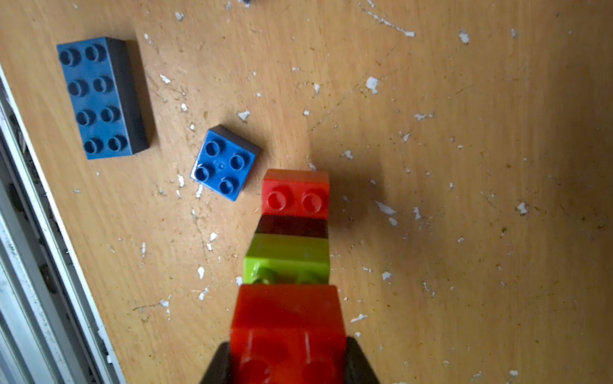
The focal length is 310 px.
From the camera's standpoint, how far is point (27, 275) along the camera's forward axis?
0.750 ft

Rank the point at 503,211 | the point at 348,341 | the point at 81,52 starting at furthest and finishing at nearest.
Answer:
the point at 503,211 → the point at 81,52 → the point at 348,341

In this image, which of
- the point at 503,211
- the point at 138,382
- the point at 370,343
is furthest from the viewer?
the point at 138,382

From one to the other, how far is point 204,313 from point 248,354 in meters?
0.17

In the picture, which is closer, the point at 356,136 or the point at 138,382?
the point at 356,136

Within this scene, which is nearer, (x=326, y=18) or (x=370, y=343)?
(x=326, y=18)

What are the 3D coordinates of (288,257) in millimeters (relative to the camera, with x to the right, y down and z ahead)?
(-7, 22, 112)

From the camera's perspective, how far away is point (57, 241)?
24.1 centimetres

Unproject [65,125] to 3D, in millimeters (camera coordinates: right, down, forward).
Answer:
(-163, -42, 193)

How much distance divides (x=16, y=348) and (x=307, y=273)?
312 millimetres

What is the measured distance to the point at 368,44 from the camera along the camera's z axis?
17.5cm

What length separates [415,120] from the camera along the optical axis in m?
0.19

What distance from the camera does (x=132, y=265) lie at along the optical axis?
0.736 feet

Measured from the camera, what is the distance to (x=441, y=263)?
0.21m

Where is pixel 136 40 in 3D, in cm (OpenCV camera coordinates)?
(-10.3, -8.6, 17.5)

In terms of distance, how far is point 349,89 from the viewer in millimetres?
183

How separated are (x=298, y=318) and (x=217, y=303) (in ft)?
0.55

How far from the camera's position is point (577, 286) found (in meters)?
0.22

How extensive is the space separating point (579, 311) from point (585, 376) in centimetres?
5.1

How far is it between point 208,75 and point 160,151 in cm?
5.7

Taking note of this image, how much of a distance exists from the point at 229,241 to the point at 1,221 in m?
0.18

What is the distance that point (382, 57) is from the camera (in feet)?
0.58

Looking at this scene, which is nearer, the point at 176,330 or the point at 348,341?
the point at 348,341
